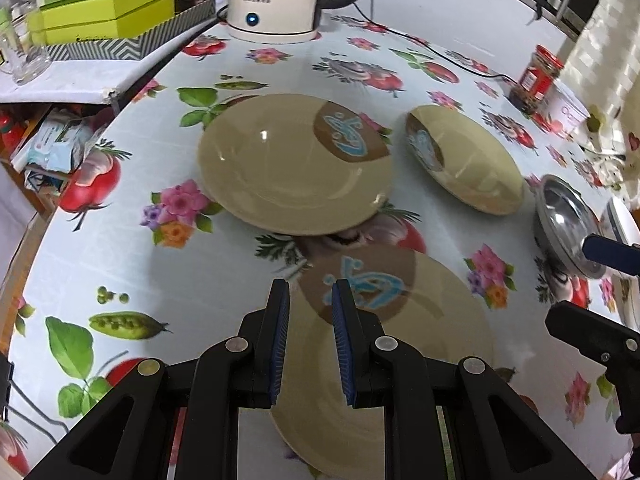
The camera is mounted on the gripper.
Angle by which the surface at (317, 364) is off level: 14°
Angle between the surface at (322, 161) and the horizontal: 7°
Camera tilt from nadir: 31°
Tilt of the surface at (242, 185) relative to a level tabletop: 17°
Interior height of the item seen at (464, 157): 1.3 centimetres
